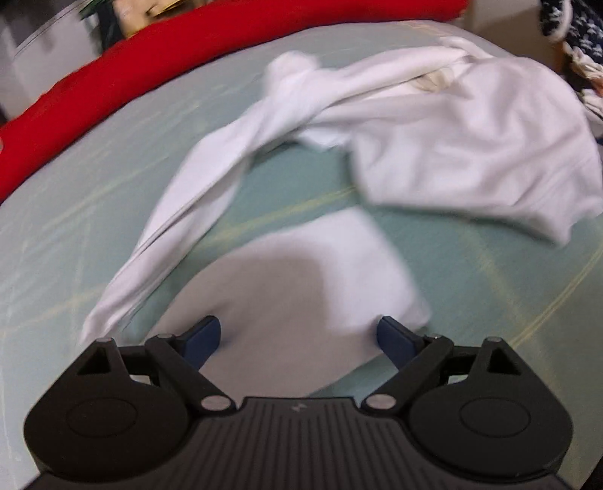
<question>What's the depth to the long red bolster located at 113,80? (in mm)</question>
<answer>363 millimetres.</answer>
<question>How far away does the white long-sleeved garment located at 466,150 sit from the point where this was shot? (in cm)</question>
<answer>18.9 centimetres.</answer>
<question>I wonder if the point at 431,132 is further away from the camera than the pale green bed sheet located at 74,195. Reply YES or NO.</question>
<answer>NO.</answer>
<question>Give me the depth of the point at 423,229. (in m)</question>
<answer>0.160 metres.</answer>
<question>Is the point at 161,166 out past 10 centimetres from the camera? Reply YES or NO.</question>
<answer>YES.</answer>
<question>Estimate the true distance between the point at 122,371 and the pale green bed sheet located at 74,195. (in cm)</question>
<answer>27.8 centimetres.</answer>
